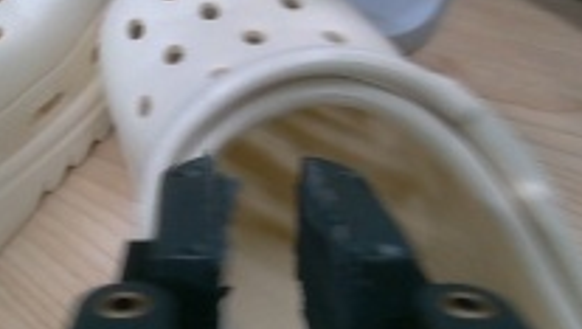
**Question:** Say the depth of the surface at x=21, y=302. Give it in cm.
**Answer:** 22.7 cm

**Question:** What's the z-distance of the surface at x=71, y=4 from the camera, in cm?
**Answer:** 23.1 cm

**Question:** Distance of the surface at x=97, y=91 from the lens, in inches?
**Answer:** 9.9 in

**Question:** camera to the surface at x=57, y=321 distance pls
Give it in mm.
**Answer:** 219 mm

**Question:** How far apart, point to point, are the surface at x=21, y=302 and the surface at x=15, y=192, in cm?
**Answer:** 4.4 cm

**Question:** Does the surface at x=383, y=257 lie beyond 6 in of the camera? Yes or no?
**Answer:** no

